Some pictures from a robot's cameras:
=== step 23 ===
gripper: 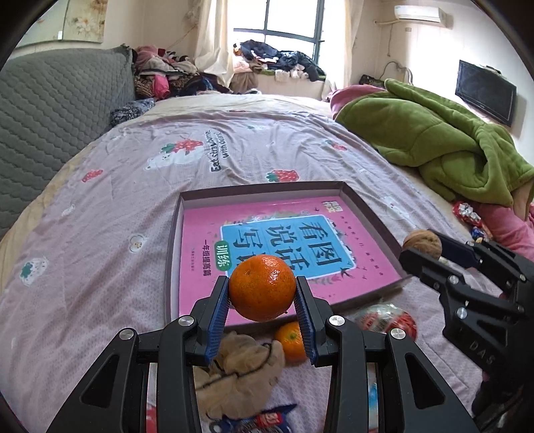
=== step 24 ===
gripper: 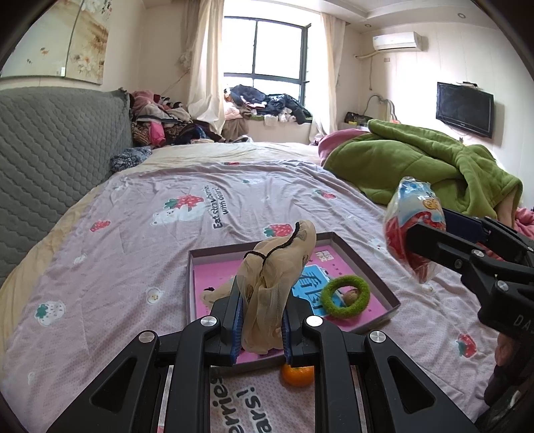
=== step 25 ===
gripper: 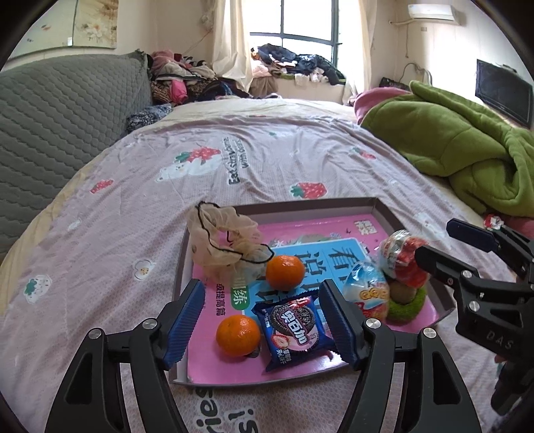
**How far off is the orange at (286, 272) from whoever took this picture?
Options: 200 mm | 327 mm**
200 mm

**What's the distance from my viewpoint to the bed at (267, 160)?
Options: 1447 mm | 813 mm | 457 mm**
457 mm

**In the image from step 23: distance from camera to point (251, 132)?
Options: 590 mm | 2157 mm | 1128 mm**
590 mm

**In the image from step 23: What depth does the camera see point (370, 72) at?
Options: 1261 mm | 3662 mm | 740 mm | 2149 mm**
2149 mm

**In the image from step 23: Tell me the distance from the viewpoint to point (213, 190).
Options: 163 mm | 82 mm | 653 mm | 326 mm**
326 mm

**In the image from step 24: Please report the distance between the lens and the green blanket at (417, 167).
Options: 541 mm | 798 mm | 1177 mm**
541 mm

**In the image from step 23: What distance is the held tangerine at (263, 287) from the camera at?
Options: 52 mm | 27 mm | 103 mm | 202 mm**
103 mm

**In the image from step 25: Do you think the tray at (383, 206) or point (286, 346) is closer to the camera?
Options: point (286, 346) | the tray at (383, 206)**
point (286, 346)

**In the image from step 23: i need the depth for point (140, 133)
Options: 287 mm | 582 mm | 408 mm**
582 mm

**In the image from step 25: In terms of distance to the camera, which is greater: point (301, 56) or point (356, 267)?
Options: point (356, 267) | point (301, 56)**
point (301, 56)

